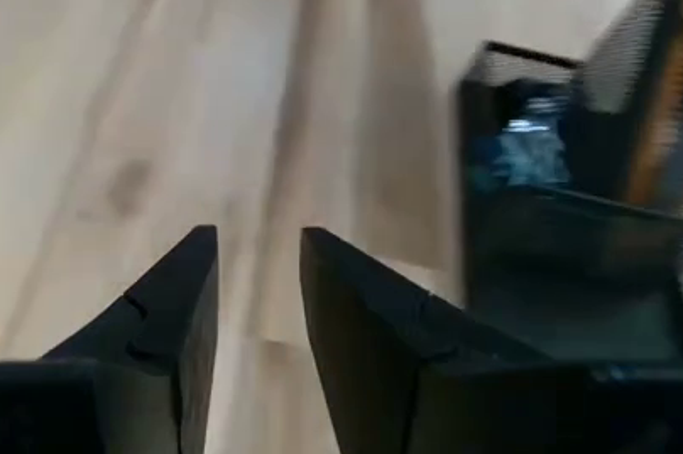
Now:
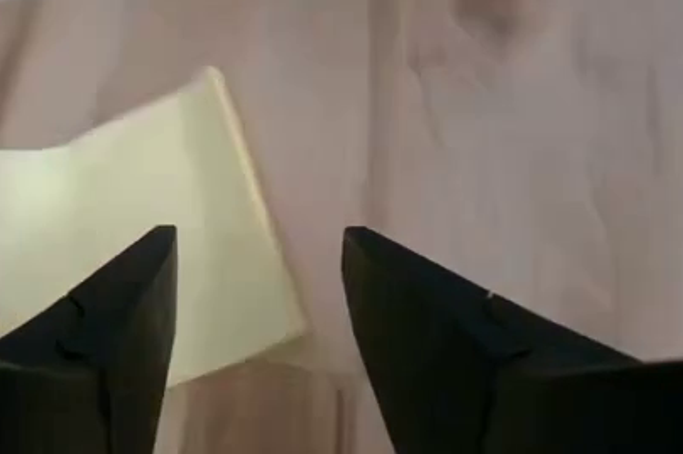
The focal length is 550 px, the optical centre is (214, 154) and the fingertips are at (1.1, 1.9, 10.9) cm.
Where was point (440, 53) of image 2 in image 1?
[89, 213]
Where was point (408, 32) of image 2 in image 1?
[80, 197]
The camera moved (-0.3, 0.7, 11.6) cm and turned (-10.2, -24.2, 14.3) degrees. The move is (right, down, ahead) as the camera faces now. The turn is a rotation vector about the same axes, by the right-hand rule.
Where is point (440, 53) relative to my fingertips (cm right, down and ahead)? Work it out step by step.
Same point in image 1: (89, 213)
Lens distortion: small
With the camera's turn undone = (89, 213) rotated by (10.2, 24.2, -14.3) degrees = (329, 114)
Disparity in x = 329 − 440 = -111 px
Pixels from centre = 329 − 214 = 115 px
Depth = (focal length × move right − pixels from centre × move ahead) / disparity = (550 × (-0.3) − 115 × 11.6) / (-111) = (-165 − 1334) / (-111) = -1499 / (-111) = 13.5 cm
Right of the camera = (x − centre x) × depth / focal length = (440 − 214) × 13.5 / 550 = 5.5 cm
Down from the camera = (y − centre y) × depth / focal length = (53 − 154) × 13.5 / 550 = -2.5 cm
From the fingertips = (right, down, depth) − fingertips = (5.5, -2.5, 13.5) − (1.1, 1.9, 10.9) = (4.4, -4.4, 2.6) cm
Between the fingers? no
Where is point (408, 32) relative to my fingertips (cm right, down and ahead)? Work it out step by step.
Same point in image 1: (80, 197)
Lens distortion: small
With the camera's turn undone = (80, 197) rotated by (10.2, 24.2, -14.3) degrees = (317, 101)
Disparity in x = 317 − 408 = -91 px
Pixels from centre = 317 − 214 = 103 px
Depth = (focal length × move right − pixels from centre × move ahead) / disparity = (550 × (-0.3) − 103 × 11.6) / (-91) = (-165 − 1194.8) / (-91) = -1359.8 / (-91) = 14.9 cm
Right of the camera = (x − centre x) × depth / focal length = (408 − 214) × 14.9 / 550 = 5.3 cm
Down from the camera = (y − centre y) × depth / focal length = (32 − 154) × 14.9 / 550 = -3.3 cm
From the fingertips = (right, down, depth) − fingertips = (5.3, -3.3, 14.9) − (1.1, 1.9, 10.9) = (4.2, -5.2, 4.0) cm
Between the fingers? no
